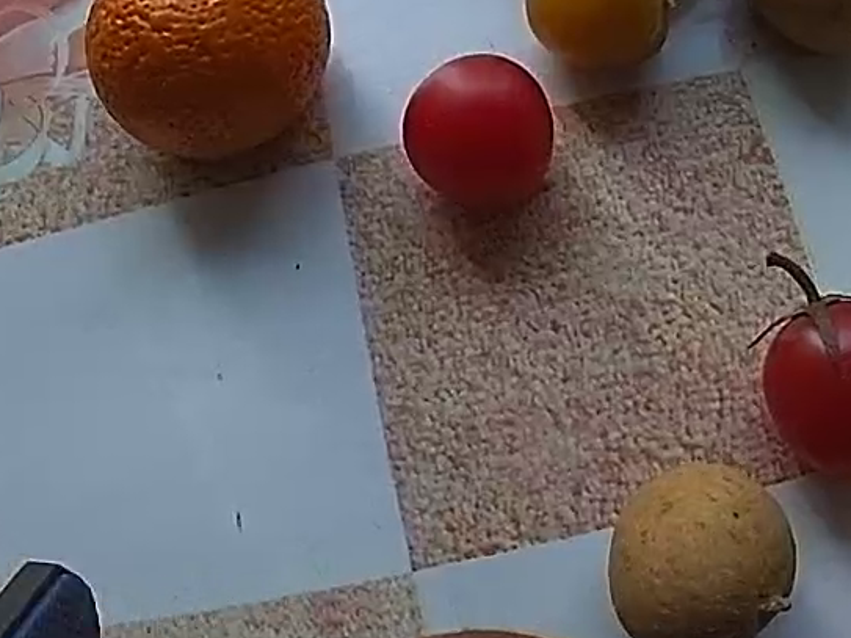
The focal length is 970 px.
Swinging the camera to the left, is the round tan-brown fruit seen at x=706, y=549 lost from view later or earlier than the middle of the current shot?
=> earlier
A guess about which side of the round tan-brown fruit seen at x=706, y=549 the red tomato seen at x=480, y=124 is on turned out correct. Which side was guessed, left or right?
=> left
